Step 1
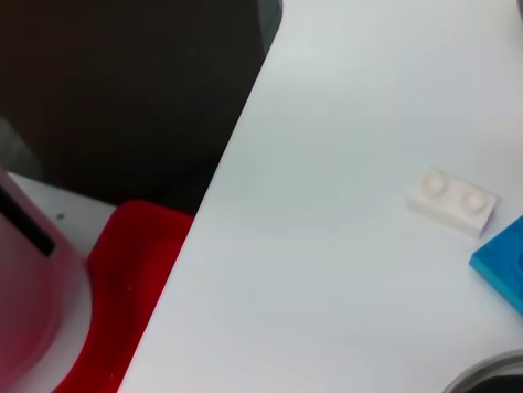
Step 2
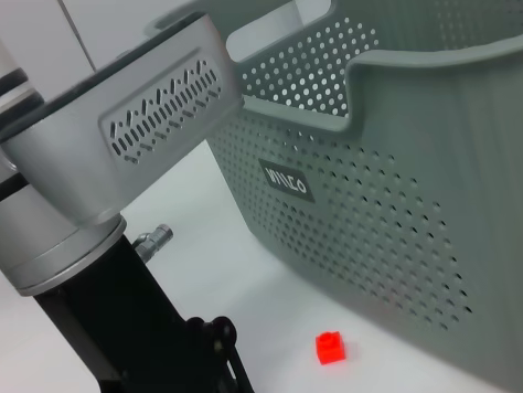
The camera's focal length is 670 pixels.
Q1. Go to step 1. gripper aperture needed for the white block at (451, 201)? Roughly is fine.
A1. Something like 2 cm.

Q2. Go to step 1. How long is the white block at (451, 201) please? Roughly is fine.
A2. 3 cm.

